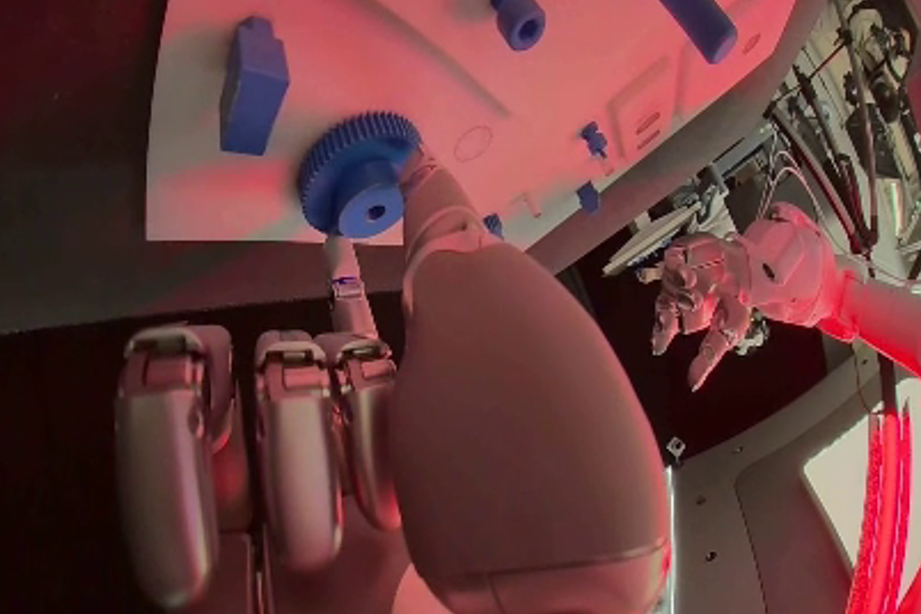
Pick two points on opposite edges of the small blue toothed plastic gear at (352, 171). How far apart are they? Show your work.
Real size ≈ 4.0 cm
Endpoints: (303, 159), (399, 183)
Size in the image = √((399 − 303)² + (183 − 159)²) = 99 px
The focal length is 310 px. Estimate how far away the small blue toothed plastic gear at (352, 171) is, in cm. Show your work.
Distance = focal length × real size / size in the image = 310 × 4.0 / 99 = 12.5 cm
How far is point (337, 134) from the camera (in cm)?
10.9
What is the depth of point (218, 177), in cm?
10.5
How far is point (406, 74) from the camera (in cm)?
10.3
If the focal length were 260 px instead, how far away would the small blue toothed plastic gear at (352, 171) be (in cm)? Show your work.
Distance = focal length × real size / size in the image = 260 × 4.0 / 99 = 10.5 cm
